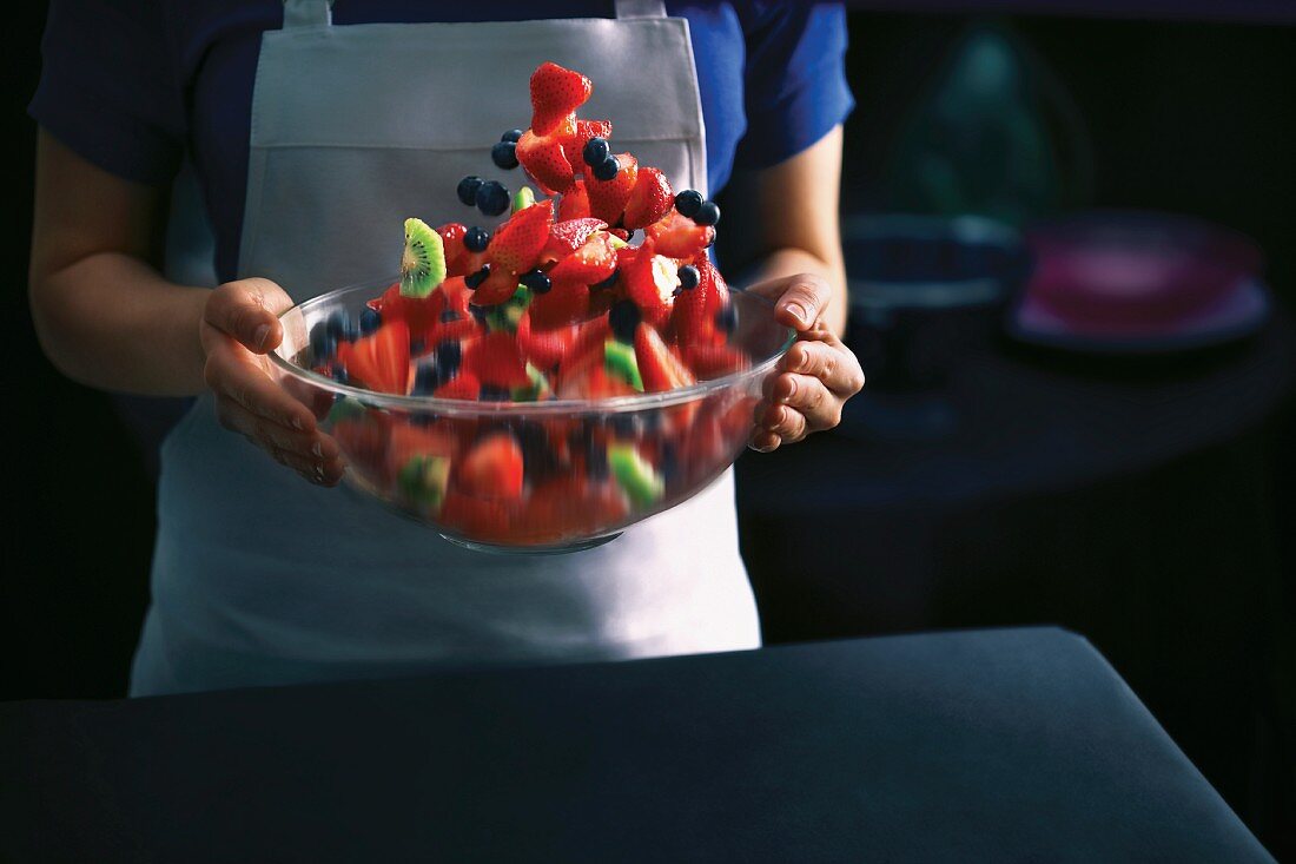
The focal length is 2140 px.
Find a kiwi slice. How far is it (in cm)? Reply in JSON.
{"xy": [422, 259], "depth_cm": 127.2}
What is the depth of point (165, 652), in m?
1.68
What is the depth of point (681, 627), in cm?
162.4
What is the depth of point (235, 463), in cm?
160.7
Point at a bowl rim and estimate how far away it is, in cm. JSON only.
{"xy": [514, 409], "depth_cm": 114.1}
